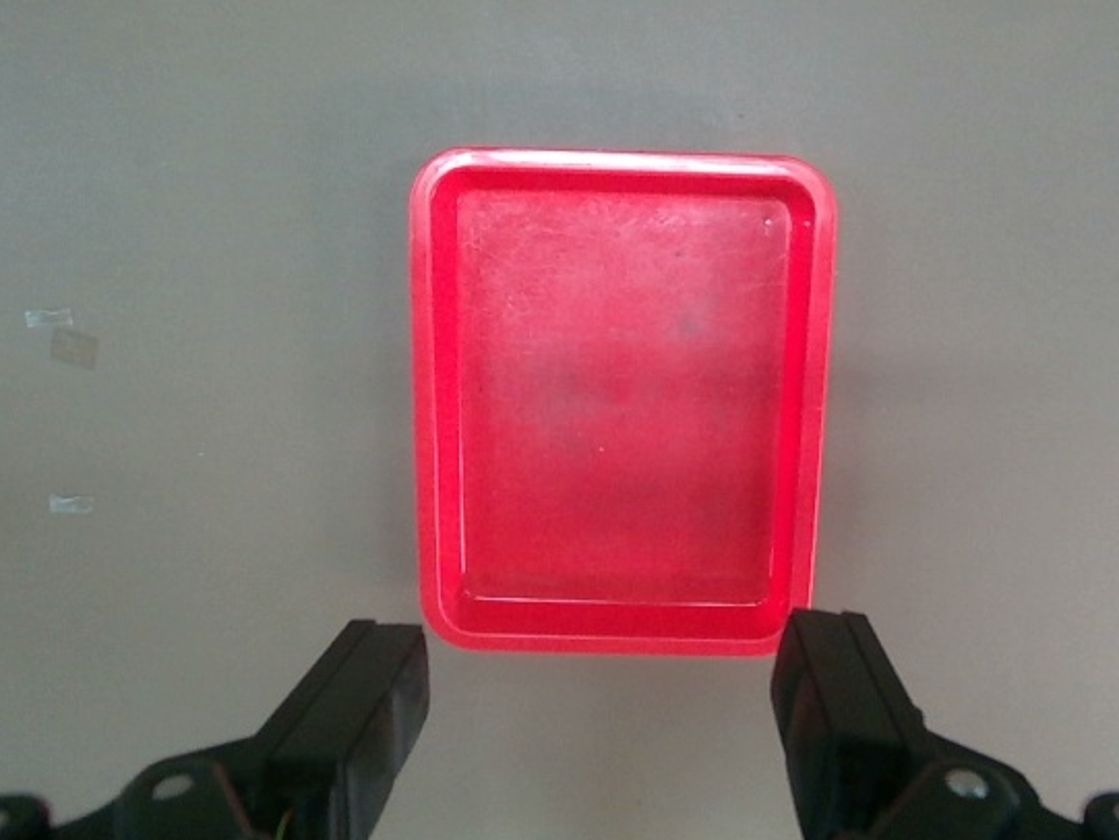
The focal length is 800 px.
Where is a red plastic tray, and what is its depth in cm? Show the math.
Location: (623, 311)
Endpoints: (611, 650), (624, 153)
Size in pixels = sqrt((624 - 611)**2 + (650 - 153)**2) = 497 px
True size ~ 32.8 cm
Distance = focal length * true size / size in pixels = 800 * 32.8 / 497 = 52.8 cm
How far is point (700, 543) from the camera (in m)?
0.561
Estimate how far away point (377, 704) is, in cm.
16.2
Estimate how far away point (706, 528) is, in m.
0.560
